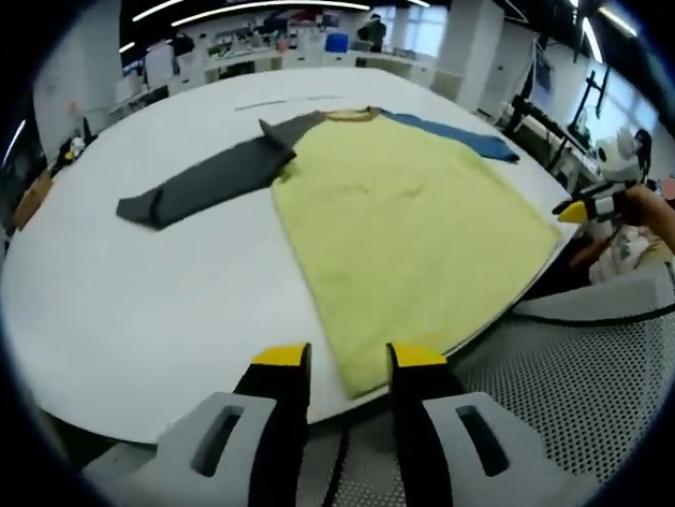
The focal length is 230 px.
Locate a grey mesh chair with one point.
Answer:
(574,349)

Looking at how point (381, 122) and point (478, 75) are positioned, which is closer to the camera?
point (381, 122)

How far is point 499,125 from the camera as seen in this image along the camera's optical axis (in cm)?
166.0

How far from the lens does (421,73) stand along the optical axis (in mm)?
2102

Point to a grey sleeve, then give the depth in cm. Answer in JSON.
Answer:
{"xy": [204, 177], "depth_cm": 25.1}

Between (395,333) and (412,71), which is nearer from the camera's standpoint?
(395,333)

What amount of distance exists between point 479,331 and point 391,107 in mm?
514

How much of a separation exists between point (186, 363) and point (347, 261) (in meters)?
0.166

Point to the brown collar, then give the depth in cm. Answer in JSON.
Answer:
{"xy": [349, 113], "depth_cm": 38.6}

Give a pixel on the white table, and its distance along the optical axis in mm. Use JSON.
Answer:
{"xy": [156, 306], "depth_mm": 154}

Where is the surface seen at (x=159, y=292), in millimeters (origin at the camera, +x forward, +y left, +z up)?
(162, 167, -37)

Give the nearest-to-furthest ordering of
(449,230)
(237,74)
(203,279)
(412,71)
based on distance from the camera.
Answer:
(203,279) → (449,230) → (412,71) → (237,74)

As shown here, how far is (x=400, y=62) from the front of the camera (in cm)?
207.2

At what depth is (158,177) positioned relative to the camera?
0.255 meters

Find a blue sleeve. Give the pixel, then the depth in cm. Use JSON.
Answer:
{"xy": [451, 132], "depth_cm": 39.5}

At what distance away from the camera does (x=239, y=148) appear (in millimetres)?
294

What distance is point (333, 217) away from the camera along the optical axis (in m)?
0.225

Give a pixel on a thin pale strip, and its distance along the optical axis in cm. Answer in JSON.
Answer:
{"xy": [279, 102], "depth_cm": 43.8}

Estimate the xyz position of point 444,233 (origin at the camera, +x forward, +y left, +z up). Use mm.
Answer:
(230, -118, 22)

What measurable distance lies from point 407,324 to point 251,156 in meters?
0.282

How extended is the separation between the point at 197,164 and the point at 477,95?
451.1 cm

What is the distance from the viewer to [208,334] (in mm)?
151

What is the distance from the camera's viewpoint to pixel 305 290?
7.17 inches
